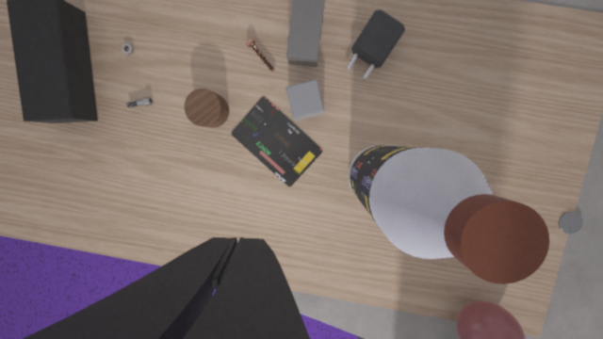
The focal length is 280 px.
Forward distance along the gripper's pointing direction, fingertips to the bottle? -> about 1.1 cm
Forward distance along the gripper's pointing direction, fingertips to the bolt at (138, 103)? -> about 19.2 cm
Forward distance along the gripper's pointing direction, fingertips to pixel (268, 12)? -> about 20.6 cm
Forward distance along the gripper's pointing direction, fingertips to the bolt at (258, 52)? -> about 19.4 cm
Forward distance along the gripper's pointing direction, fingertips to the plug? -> about 17.9 cm
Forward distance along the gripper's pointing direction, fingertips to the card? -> about 18.6 cm
